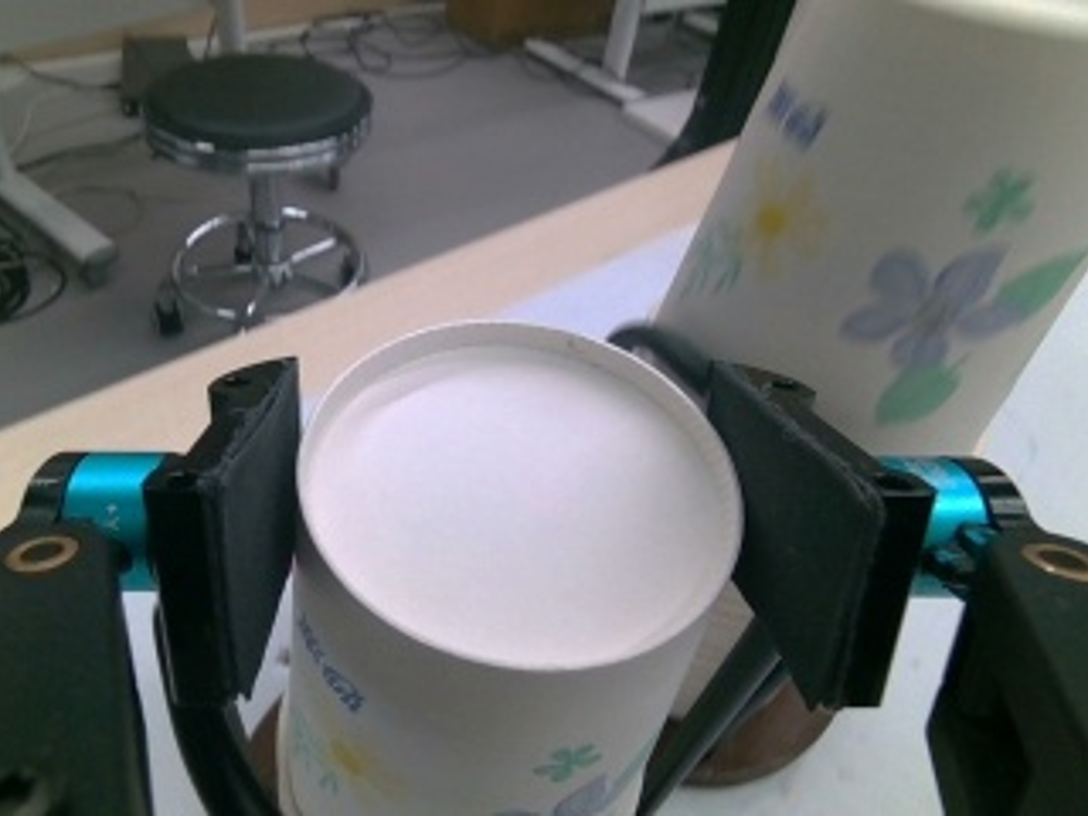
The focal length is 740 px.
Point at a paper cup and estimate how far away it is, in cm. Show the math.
Pixel: (943, 161)
Edges: (768, 82), (1084, 270)
Span in the image = sqrt((1084 - 768)**2 + (270 - 82)**2) = 368 px
Physical span ~ 5.5 cm
Depth = focal length * physical span / span in the image = 740 * 5.5 / 368 = 11.1 cm
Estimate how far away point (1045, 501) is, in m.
0.30
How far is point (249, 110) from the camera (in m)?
0.98
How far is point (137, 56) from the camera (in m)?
1.95
